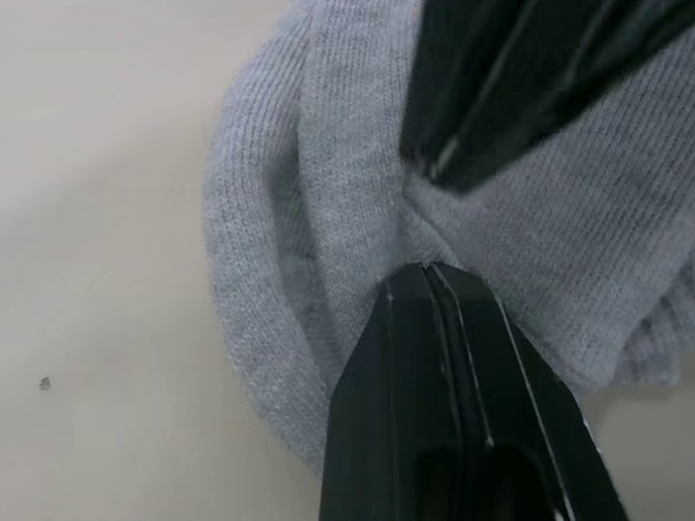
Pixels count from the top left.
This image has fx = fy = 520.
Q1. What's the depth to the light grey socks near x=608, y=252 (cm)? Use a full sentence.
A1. Seen from the camera, the light grey socks near x=608, y=252 lie at a depth of 8.0 cm.

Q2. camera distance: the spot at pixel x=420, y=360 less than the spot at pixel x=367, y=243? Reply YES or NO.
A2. YES.

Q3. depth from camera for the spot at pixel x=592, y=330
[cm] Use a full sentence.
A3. The spot at pixel x=592, y=330 lies at roughly 8.3 cm from the camera.

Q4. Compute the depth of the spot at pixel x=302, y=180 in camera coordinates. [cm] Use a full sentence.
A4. Measured from the camera, the spot at pixel x=302, y=180 is 9.8 cm away.

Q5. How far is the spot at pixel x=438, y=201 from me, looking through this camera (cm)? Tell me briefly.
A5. The depth of the spot at pixel x=438, y=201 is 9.5 cm.

